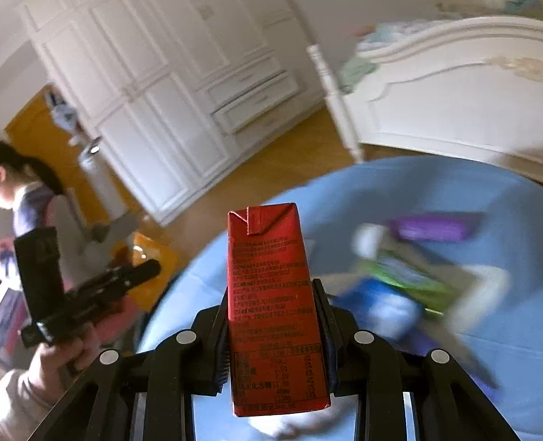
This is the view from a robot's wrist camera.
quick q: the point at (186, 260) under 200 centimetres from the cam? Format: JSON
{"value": true}
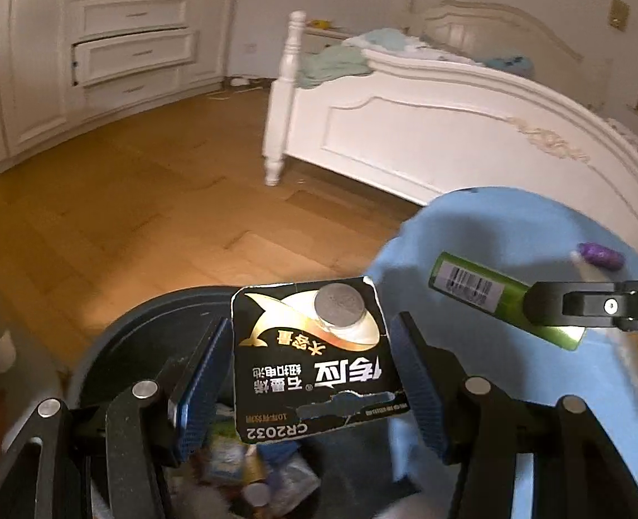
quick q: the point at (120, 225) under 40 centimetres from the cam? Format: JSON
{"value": false}
